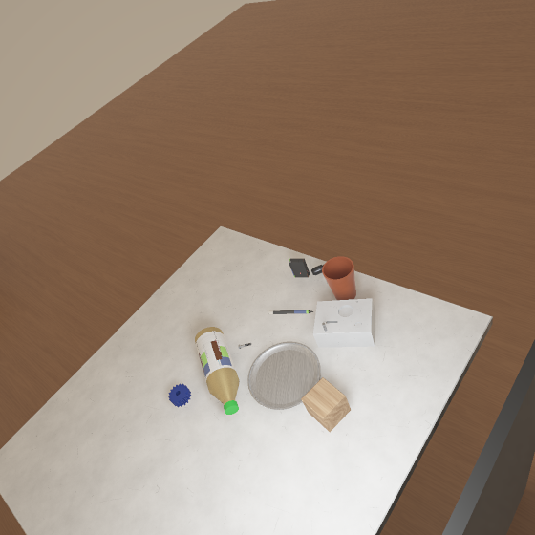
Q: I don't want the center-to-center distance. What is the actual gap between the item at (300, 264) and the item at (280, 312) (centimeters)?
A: 11.0
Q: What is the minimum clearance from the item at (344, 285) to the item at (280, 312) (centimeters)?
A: 6.2
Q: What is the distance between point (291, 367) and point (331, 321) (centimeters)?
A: 13.4
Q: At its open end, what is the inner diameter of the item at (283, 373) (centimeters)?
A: 15.9
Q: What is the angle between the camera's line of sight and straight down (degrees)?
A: 47
